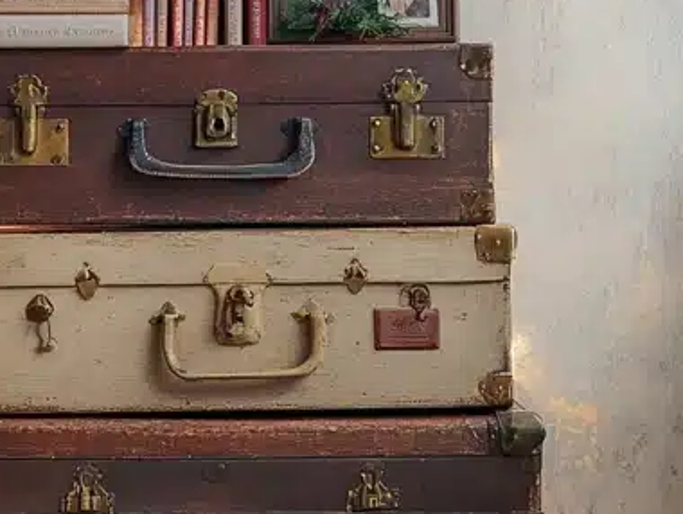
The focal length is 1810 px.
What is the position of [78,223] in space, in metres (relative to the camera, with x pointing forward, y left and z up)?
(2.72, 0.40, 0.05)

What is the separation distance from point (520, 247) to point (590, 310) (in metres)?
0.17

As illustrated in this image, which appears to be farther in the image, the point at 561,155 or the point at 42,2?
the point at 561,155

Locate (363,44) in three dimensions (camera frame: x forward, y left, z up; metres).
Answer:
(2.81, -0.04, 0.33)

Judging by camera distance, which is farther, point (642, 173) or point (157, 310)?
point (642, 173)

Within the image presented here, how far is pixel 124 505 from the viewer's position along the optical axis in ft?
8.73

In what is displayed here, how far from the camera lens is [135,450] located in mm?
2663

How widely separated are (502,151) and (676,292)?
390mm

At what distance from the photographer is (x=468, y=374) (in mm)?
2767

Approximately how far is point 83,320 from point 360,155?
487mm

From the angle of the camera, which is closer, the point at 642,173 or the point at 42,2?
the point at 42,2

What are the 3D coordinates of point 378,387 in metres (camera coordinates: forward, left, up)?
(2.76, -0.05, -0.20)

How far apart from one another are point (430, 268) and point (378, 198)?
0.13 m

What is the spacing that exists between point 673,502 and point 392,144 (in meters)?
0.92

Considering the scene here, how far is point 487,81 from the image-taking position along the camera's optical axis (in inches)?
109

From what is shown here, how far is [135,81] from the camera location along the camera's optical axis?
2.71 metres

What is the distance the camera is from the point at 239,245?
2721 mm

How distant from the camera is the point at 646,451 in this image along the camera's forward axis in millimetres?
3232

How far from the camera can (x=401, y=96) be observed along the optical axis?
2734 mm

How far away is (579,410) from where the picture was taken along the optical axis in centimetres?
322

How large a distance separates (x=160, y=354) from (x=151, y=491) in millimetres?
203
